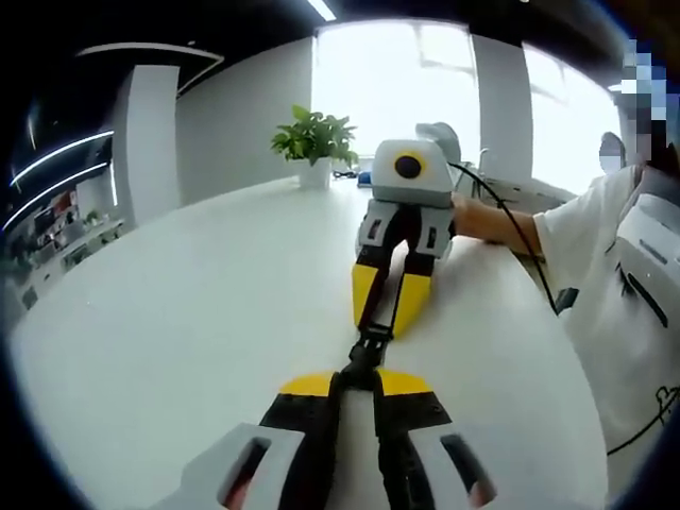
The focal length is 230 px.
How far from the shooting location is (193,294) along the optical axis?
0.692ft

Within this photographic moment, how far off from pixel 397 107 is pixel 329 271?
2.381 m

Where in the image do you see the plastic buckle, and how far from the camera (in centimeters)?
[364,359], 13.3 centimeters

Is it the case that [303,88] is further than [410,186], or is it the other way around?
[303,88]

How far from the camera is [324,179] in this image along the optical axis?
0.894 m

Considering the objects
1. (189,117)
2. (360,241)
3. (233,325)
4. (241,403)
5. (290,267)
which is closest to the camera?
(241,403)

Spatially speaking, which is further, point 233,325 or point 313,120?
point 313,120

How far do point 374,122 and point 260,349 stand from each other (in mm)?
2488

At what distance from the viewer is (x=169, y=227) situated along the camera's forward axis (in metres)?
0.505

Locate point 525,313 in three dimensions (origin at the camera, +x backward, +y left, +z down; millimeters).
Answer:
(-172, -176, 47)

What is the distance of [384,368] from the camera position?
138 millimetres

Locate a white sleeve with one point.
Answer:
(595,228)

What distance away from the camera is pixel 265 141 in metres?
2.336

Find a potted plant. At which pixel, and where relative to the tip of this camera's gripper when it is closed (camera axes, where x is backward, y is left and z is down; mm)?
[312,143], offset (-690, 148, -554)

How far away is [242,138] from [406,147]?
293.9 cm

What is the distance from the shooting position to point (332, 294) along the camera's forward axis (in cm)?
21.6

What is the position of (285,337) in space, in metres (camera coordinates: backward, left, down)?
(-0.164, 0.050, 0.055)

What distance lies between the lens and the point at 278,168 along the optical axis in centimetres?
248.7

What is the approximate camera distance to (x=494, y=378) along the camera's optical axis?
11.8 centimetres

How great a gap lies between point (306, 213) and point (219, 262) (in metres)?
0.274

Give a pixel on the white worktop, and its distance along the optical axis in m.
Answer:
(182, 308), 0.187 m
